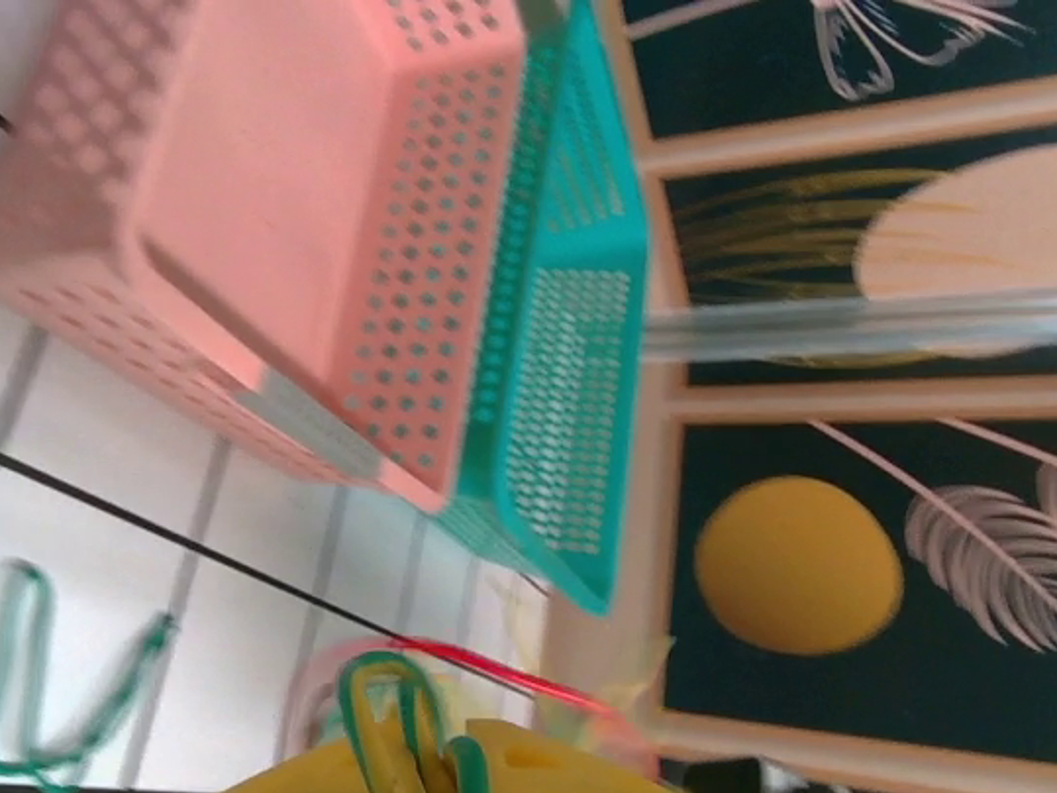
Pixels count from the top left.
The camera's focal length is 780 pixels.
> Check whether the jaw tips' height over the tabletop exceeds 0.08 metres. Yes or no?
yes
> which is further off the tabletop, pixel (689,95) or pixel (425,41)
pixel (689,95)
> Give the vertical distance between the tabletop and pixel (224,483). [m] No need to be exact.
0.00
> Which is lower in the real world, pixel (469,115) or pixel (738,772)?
pixel (469,115)
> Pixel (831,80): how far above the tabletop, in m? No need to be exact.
0.25
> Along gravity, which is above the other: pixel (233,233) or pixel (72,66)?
pixel (72,66)
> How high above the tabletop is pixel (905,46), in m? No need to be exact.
0.29
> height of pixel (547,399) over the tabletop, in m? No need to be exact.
0.04
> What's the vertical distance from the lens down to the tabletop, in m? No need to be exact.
0.24
